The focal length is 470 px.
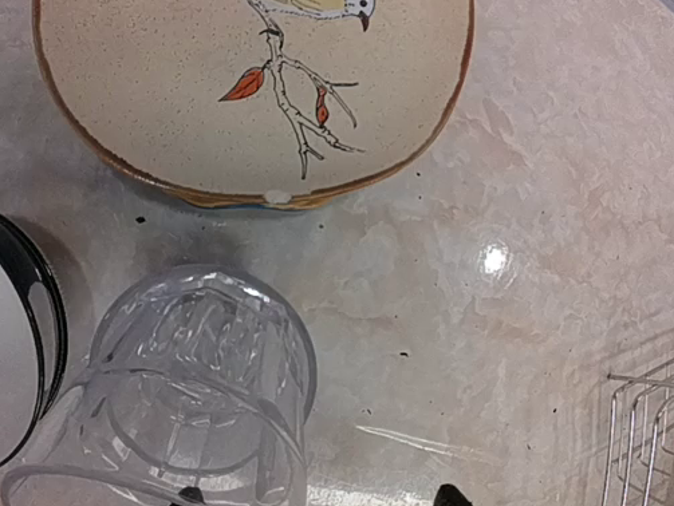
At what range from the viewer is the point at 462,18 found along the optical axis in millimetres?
202

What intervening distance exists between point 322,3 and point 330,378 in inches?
7.80

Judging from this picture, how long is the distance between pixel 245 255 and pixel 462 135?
14.7 centimetres

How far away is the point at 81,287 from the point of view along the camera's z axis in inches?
8.94

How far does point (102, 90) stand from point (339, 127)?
0.10 metres

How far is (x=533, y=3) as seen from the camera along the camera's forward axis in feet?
0.93

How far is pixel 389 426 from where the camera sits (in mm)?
276

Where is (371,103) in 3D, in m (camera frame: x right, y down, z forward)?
(0.016, -0.068, 0.208)

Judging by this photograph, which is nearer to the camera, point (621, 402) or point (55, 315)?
point (55, 315)

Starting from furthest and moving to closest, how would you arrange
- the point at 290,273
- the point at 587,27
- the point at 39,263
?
the point at 587,27 > the point at 290,273 > the point at 39,263

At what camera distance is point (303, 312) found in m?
0.26

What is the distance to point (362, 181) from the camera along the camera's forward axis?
0.20 meters

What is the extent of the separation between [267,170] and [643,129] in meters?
0.31

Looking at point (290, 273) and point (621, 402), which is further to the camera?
point (621, 402)

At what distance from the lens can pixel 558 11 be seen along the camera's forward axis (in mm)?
290

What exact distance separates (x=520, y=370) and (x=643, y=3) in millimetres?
332

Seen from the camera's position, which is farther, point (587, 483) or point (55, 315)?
point (587, 483)

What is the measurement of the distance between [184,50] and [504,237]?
0.700ft

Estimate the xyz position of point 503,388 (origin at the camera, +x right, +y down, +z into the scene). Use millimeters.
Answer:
(112, 90, 295)

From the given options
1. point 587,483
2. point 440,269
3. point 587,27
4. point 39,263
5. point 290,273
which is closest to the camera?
point 39,263

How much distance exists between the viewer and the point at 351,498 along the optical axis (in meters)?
0.27

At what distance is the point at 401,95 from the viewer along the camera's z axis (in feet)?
0.69

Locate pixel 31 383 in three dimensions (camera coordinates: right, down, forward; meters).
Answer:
(-0.111, 0.047, 0.143)
